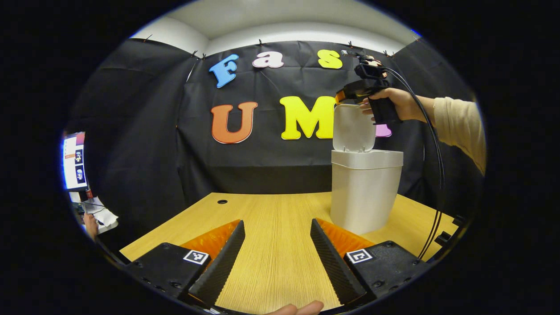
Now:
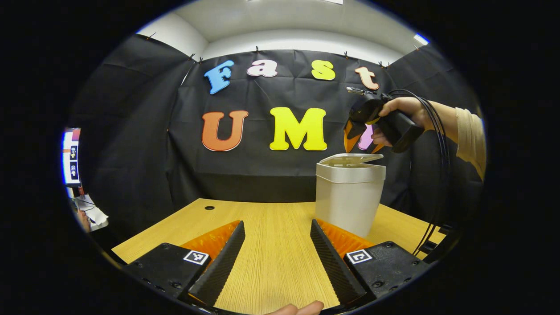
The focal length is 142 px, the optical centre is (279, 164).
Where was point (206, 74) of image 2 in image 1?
[211, 69]
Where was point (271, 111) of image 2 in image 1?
[281, 101]
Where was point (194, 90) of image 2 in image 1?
[200, 85]
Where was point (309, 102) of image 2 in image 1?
[318, 90]
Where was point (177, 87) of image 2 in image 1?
[183, 84]
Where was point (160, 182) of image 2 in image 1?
[171, 178]
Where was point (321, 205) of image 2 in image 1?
[337, 195]
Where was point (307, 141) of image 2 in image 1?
[319, 129]
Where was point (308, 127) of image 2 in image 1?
[319, 115]
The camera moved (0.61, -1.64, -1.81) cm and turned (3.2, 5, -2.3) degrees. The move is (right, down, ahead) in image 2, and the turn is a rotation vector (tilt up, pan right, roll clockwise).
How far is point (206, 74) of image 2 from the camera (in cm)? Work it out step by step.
Same point in image 1: (211, 69)
Lens distortion: too large to triangulate
Estimated depth ≈ 75.5 cm
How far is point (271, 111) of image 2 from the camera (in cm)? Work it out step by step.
Same point in image 1: (281, 101)
Lens distortion: too large to triangulate
Estimated depth ≈ 80.0 cm
